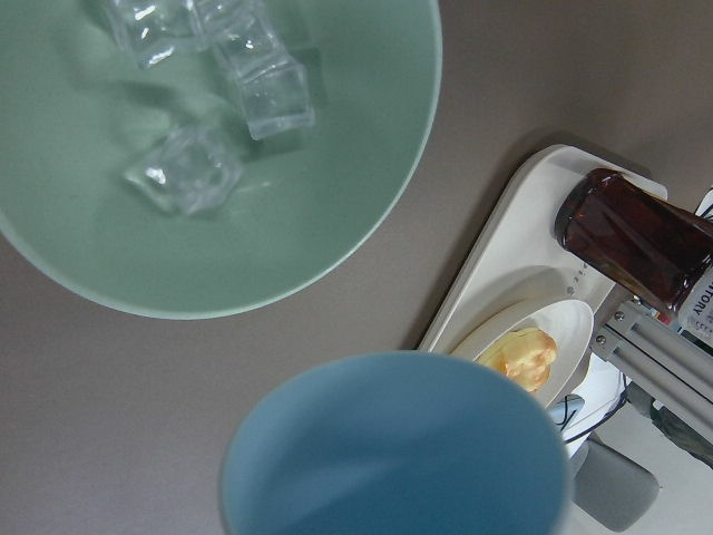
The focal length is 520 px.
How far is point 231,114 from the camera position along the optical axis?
7.84 inches

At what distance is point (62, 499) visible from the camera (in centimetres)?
26.3

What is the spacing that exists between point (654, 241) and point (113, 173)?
1.009ft

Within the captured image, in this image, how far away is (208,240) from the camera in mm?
211

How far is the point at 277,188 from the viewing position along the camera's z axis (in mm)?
224

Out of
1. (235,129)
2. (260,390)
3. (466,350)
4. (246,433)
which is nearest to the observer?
(246,433)

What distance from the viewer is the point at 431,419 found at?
0.162 meters

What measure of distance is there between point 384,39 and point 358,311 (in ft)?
0.540

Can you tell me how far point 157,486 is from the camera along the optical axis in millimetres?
298

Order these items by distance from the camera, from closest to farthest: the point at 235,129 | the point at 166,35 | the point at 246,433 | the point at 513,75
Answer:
the point at 246,433 → the point at 166,35 → the point at 235,129 → the point at 513,75

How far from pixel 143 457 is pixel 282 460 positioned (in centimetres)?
16.4

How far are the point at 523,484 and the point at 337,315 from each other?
169 millimetres

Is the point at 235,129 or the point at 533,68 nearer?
the point at 235,129

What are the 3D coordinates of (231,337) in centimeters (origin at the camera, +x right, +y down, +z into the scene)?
(-6.4, 3.4, 26.5)

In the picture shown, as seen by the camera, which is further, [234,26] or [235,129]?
[235,129]

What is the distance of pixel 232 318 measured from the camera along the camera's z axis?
0.258m

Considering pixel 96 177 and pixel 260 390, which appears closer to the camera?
pixel 96 177

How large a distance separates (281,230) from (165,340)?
0.081 m

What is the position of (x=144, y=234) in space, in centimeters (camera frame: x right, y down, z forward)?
(-8.0, -1.4, 19.6)

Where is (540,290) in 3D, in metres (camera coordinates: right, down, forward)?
(0.154, 0.017, 0.433)

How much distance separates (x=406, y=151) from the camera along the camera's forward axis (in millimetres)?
198

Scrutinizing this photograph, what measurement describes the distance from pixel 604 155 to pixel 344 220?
25.0 cm

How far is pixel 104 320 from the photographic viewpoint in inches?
8.62
